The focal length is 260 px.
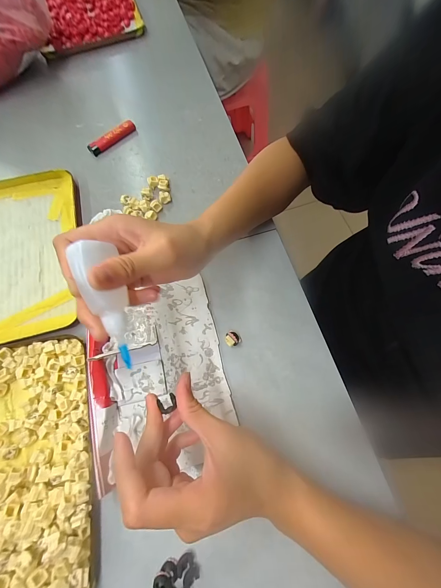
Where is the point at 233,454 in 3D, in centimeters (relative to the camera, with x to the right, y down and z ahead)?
(0.9, 11.3, 18.0)

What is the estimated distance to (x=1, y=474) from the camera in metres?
0.242

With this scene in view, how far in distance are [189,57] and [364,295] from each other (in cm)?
62.0

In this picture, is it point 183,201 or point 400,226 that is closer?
point 400,226

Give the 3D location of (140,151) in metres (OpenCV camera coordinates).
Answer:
(-0.121, -0.216, 0.389)

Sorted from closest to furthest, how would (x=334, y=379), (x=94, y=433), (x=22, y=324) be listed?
(x=94, y=433) → (x=334, y=379) → (x=22, y=324)

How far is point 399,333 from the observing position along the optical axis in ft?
1.394

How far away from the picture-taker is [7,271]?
1.061ft

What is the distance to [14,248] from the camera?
0.336 meters

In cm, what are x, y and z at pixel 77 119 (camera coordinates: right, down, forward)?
(-23.5, -28.6, 42.1)

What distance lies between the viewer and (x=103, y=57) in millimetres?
479

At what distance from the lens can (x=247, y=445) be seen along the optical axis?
189mm

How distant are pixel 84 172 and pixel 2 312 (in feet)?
0.730

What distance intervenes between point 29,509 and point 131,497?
16.7cm

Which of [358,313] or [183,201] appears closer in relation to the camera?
[183,201]

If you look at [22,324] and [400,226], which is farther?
[22,324]

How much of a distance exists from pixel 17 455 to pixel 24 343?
11.1 centimetres

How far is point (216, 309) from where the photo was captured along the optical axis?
29.9cm

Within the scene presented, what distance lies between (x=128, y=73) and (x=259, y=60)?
50.2 cm

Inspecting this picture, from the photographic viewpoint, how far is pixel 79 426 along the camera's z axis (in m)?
0.254

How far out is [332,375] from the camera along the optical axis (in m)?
0.273

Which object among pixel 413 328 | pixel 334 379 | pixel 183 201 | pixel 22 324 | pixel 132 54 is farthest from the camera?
pixel 132 54

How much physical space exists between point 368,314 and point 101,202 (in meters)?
0.458
